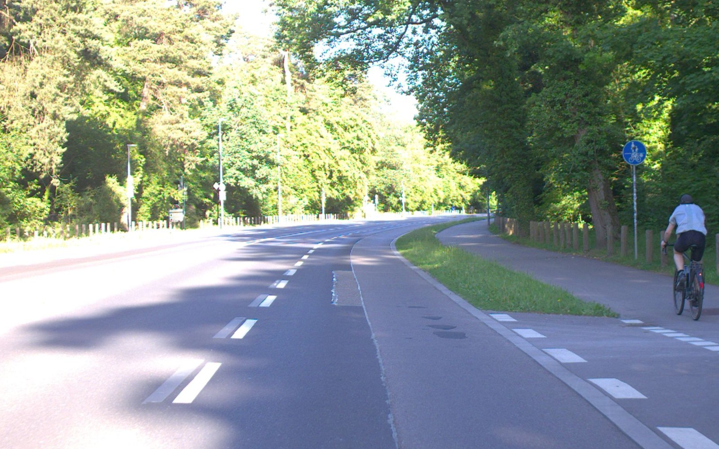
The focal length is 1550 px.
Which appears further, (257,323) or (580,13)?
(580,13)

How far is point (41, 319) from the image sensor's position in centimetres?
2109

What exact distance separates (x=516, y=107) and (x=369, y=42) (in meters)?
6.68

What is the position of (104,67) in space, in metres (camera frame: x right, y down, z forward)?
(-11.06, -6.79, 67.57)

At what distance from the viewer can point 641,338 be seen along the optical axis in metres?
18.2

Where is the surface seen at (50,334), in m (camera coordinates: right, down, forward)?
(-3.66, 1.30, 18.46)

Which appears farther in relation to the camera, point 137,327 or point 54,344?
point 137,327

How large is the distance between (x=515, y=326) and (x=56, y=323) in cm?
602

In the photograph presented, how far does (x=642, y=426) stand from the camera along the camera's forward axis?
10702 millimetres

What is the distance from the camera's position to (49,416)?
37.3 ft

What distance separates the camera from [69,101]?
6505cm

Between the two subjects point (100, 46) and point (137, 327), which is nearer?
point (137, 327)

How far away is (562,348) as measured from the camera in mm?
16774

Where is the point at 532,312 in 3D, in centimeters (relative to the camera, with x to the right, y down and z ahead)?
(254, 129, 2274)

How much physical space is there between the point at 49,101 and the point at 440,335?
5632 cm

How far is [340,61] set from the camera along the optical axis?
208 ft

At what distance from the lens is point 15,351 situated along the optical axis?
53.8ft

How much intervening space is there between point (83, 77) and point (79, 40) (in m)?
5.21

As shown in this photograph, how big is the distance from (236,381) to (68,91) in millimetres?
52579

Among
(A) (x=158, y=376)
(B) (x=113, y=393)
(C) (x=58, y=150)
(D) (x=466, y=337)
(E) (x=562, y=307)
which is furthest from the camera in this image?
(C) (x=58, y=150)

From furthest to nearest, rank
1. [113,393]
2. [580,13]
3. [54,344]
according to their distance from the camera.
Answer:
[580,13] > [54,344] > [113,393]

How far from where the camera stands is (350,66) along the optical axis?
6359cm

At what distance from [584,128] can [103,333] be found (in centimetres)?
2580
